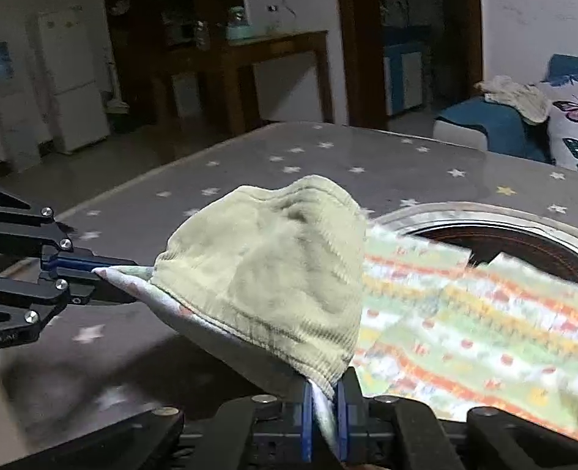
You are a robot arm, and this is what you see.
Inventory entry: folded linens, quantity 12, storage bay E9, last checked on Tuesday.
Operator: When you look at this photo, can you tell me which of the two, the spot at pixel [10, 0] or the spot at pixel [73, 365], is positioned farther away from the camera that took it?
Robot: The spot at pixel [10, 0] is farther.
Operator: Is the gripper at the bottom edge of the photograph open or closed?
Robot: The gripper at the bottom edge is closed on the fabric.
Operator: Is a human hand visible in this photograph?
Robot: No, a human hand is not visible in this photograph.
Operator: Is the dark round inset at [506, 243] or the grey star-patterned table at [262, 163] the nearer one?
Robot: The dark round inset is closer.
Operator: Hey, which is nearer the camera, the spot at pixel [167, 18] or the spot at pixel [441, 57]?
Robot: The spot at pixel [441, 57] is in front.
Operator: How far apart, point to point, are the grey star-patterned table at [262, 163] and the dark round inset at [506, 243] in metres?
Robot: Somewhere around 0.42 m.
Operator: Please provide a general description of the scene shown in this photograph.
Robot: The photograph shows an indoor room with a grey table decorated with pale stars, on which pale fabric with coloured stripes is lying. Black mechanical fingers appear at the left and bottom edges, and a portion of pale fabric is raised between them. Wooden furniture and a blue seat with a light cloth on it are visible in the background.
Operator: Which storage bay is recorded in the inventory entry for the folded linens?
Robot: The recorded storage bay is E9.
